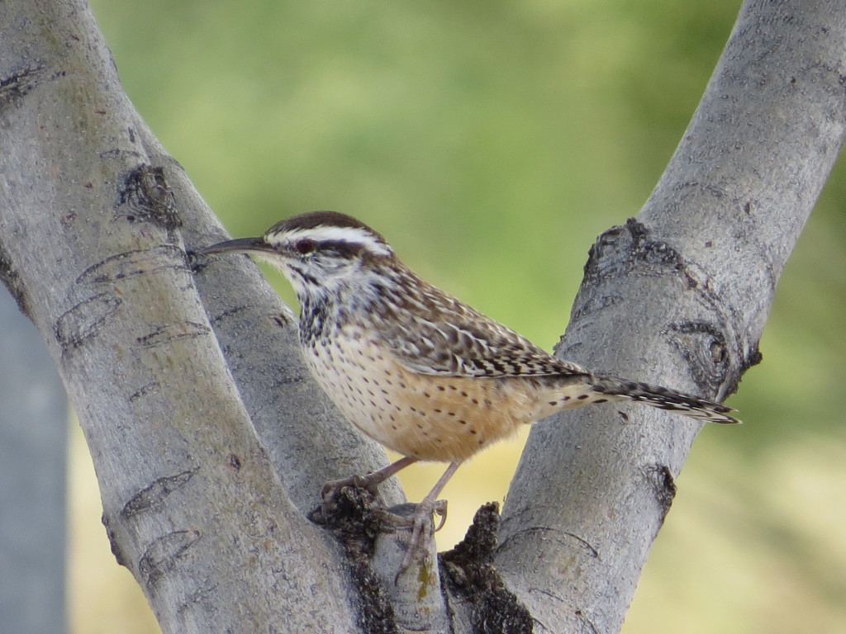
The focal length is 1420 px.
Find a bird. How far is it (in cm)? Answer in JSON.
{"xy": [422, 355], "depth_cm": 47.2}
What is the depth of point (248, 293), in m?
0.466
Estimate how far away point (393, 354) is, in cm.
47.1
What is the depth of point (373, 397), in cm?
46.2
